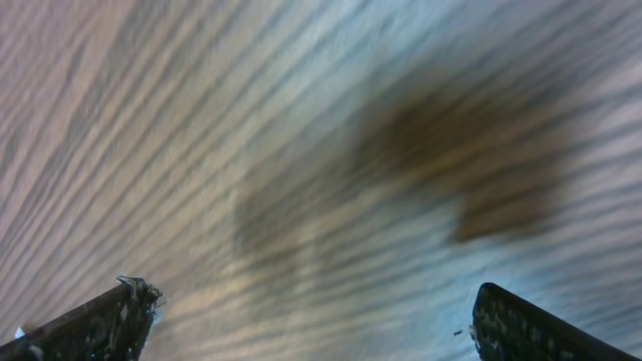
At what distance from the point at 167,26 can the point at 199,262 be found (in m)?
0.104

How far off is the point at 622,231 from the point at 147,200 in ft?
0.602

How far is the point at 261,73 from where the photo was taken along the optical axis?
0.397ft

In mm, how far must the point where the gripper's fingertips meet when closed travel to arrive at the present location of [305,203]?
43

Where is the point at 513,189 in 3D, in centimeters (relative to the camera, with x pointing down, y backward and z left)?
(0.3, -10.5, -6.3)

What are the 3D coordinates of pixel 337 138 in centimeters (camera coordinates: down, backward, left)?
(-1.5, -11.9, -0.7)

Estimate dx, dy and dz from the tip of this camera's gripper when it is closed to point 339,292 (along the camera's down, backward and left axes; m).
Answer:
(0.012, -0.041, -0.009)

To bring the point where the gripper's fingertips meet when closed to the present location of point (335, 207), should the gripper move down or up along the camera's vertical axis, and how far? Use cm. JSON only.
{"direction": "up", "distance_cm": 2.4}

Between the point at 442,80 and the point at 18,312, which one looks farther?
the point at 18,312

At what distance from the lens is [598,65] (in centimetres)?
9.0

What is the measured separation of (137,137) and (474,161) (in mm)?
140

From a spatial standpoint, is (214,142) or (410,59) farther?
(214,142)

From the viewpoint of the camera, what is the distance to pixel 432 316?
0.126m

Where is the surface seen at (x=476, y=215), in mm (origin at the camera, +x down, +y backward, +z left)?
(12, -111, -54)

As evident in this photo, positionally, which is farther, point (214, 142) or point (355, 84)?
point (214, 142)

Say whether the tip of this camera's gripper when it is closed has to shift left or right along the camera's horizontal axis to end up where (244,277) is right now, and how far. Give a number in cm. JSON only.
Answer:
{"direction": "left", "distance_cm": 3.4}

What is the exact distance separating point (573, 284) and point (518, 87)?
6.8cm

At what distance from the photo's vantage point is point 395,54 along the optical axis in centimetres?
10.5

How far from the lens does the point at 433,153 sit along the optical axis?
4.33 inches

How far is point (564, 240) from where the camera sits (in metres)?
0.105

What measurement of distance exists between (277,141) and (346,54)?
41 mm

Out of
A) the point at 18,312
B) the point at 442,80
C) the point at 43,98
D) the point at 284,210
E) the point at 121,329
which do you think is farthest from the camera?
the point at 18,312

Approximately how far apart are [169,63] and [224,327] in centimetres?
12.6

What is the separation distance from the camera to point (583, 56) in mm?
91

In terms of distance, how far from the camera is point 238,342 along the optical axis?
16.2 cm

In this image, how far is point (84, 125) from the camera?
6.10 inches

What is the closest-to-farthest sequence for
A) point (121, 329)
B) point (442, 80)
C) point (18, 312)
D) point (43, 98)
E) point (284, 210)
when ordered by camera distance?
point (121, 329) → point (442, 80) → point (284, 210) → point (43, 98) → point (18, 312)
